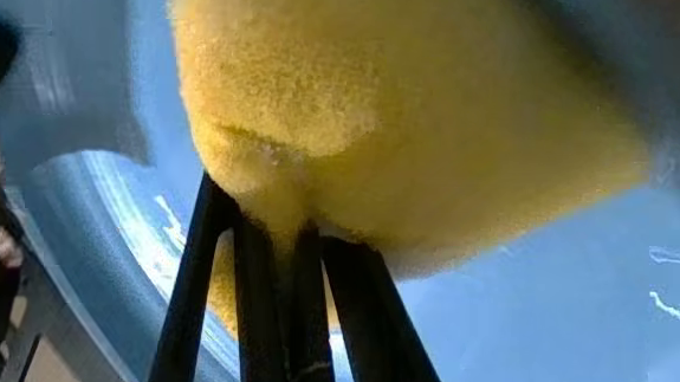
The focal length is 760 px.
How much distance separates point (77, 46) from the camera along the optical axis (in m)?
0.196

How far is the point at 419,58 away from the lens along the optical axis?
10.5 centimetres

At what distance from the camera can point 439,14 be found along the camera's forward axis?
0.106 m

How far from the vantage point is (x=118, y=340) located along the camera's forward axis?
0.752 feet

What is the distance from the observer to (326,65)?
10.2 centimetres

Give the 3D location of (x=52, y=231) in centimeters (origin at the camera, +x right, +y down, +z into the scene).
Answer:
(-8.5, 1.2, 21.4)

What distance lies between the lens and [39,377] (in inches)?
18.13

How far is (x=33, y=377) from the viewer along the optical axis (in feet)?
1.524

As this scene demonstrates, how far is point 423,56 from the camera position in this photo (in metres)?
0.105

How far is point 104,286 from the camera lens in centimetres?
22.5
